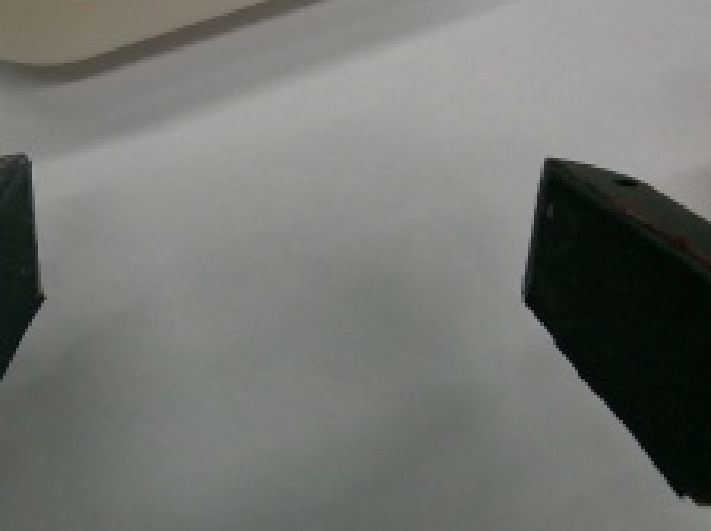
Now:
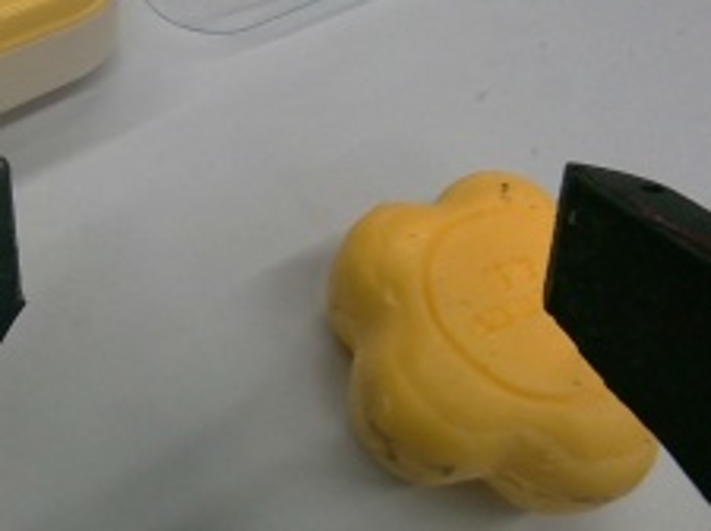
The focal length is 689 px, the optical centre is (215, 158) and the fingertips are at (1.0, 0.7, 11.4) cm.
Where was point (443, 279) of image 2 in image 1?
out of view
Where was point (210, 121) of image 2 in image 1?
[585, 10]
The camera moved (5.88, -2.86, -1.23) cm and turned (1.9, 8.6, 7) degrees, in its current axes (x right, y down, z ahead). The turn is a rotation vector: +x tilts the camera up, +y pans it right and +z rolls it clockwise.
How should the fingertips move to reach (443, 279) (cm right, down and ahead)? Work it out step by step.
In image 1: out of view, so can't triangulate
Depth: about 12.4 cm
Right of the camera = (x - centre x) * depth / focal length = (443 - 215) * 12.4 / 689 = 4.1 cm
Down from the camera = (y - centre y) * depth / focal length = (279 - 158) * 12.4 / 689 = 2.2 cm
From the fingertips = (right, down, depth) - fingertips = (4.1, 2.2, 12.4) - (1.0, 0.7, 11.4) = (3.1, 1.5, 1.0) cm
Between the fingers? maybe
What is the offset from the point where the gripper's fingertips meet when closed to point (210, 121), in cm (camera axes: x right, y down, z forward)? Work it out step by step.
In image 1: (585, 10)
Lens distortion: small
Corrected for the turn = (585, 10) rotated by (-1.9, -8.6, -7) degrees = (442, 7)
Disparity in x = 442 - 210 = 232 px
Pixels from centre = 442 - 215 = 227 px
Depth = (focal length * move right - pixels from centre * move ahead) / disparity = (689 * 5.88 - 227 * (-1.23)) / 232 = (4051.32 - (-279.21)) / 232 = 4330.53 / 232 = 18.7 cm
Right of the camera = (x - centre x) * depth / focal length = (210 - 215) * 18.7 / 689 = -0.1 cm
Down from the camera = (y - centre y) * depth / focal length = (121 - 158) * 18.7 / 689 = -1.0 cm
From the fingertips = (right, down, depth) - fingertips = (-0.1, -1.0, 18.7) - (1.0, 0.7, 11.4) = (-1.1, -1.7, 7.3) cm
Between the fingers? no
